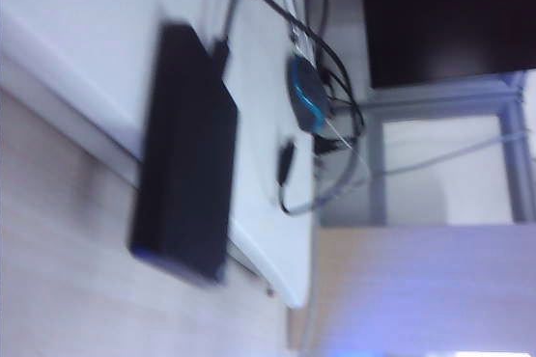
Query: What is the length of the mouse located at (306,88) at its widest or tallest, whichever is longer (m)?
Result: Measured along its longest side, the mouse located at (306,88) is about 0.095 m.
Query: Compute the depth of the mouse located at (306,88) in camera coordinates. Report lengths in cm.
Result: The mouse located at (306,88) sits 50.3 cm from the camera.
